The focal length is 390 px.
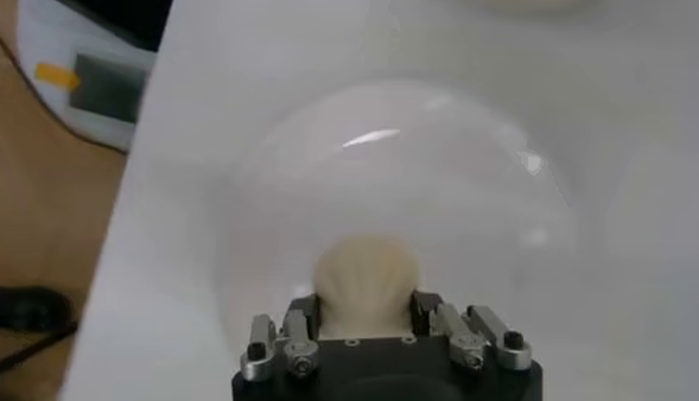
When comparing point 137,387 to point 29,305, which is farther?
point 29,305

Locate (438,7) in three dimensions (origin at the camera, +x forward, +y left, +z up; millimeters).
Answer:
(369, -83, 179)

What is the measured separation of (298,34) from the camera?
36.0 cm

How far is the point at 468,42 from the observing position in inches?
14.49

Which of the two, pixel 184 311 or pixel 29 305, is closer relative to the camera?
pixel 184 311

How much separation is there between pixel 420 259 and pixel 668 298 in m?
0.24

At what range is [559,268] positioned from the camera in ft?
1.14

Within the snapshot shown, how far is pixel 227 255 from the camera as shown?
34.0 cm

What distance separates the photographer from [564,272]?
1.147 feet

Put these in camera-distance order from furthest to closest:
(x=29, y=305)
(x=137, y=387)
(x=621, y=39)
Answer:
1. (x=29, y=305)
2. (x=621, y=39)
3. (x=137, y=387)

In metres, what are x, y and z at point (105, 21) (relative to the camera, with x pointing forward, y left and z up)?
(0.748, 0.468, 0.341)

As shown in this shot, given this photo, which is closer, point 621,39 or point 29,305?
point 621,39

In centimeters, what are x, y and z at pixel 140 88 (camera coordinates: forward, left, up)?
(85.5, 45.8, 24.5)

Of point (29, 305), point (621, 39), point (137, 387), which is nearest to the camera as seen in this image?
point (137, 387)

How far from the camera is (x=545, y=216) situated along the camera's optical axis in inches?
13.64

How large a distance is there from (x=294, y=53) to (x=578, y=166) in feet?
0.92

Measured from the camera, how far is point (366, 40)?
1.191 ft

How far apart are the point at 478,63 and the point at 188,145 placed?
0.28m

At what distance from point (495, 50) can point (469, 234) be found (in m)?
0.17

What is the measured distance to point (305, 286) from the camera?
0.34 meters

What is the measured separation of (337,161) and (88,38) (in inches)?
32.25

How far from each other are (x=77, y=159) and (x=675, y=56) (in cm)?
132.3

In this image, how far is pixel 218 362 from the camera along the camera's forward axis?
13.21 inches
